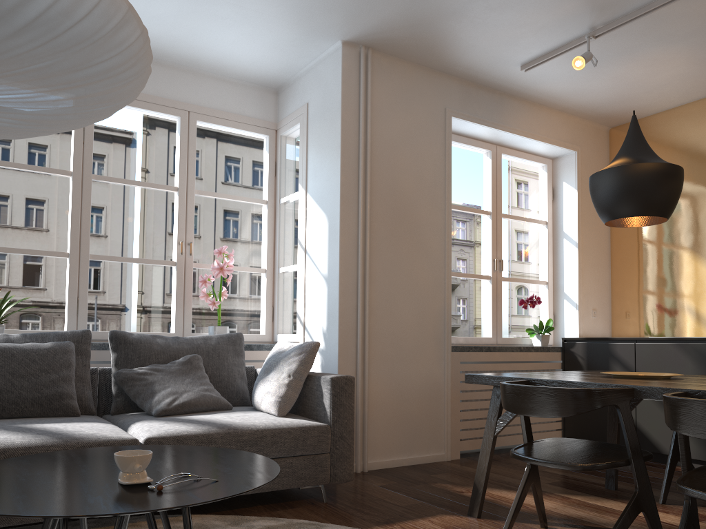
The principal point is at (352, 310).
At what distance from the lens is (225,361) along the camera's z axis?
3726 millimetres

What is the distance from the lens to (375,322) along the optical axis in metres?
4.03

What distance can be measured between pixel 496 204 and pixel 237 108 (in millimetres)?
2200

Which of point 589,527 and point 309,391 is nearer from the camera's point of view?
point 589,527

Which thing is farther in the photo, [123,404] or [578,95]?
[578,95]

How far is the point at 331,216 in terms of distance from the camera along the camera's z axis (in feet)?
13.1

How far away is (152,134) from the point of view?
52.5m

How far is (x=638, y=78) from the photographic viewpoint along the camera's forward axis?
176 inches

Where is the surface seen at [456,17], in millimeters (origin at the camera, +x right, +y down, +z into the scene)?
(624, -1763, 3668)

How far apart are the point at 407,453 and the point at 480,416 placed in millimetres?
705

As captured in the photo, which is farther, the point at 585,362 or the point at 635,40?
the point at 585,362

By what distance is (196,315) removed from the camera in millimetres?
52643

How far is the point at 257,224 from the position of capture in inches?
2123

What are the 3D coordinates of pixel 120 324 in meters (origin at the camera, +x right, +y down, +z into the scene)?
(-20.44, 1.21, 53.56)

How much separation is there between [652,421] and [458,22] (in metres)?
3.01

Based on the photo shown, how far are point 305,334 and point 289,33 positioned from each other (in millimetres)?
1966

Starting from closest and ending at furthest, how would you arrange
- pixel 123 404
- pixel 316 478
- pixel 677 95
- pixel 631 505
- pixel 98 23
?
1. pixel 98 23
2. pixel 631 505
3. pixel 316 478
4. pixel 123 404
5. pixel 677 95

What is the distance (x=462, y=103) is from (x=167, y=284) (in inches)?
1999

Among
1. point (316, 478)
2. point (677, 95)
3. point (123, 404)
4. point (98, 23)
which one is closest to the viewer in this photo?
point (98, 23)

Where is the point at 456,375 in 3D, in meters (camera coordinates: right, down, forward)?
(0.74, 0.47, 4.39)

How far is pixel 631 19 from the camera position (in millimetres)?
3634

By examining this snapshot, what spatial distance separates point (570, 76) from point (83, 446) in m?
4.03

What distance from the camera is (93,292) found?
175ft
